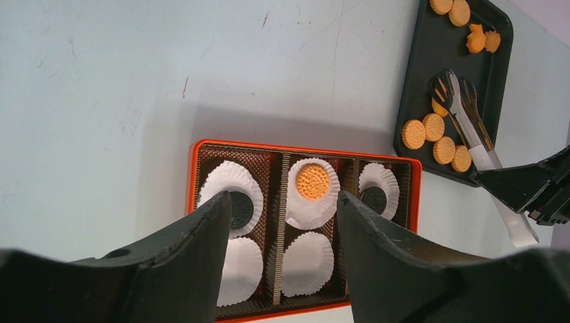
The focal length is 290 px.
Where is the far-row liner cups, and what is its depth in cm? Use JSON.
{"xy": [308, 254], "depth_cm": 39.6}
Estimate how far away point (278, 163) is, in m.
0.356
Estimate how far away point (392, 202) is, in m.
0.446
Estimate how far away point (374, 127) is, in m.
0.457
